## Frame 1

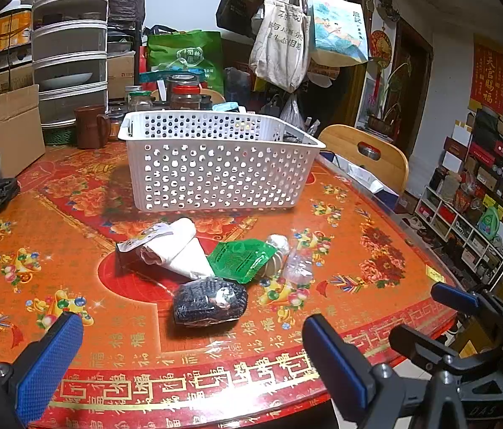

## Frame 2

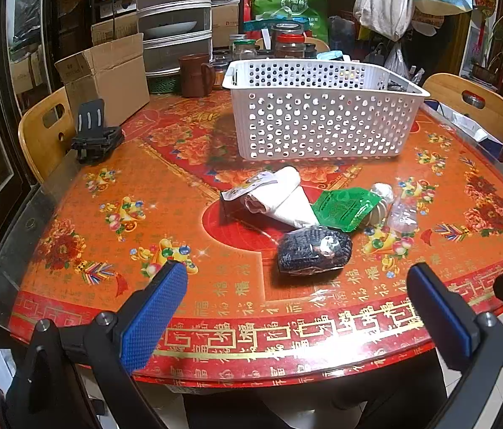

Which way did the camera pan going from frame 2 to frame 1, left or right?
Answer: right
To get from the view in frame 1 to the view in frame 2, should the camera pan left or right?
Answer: left
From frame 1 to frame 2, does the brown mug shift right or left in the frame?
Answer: right
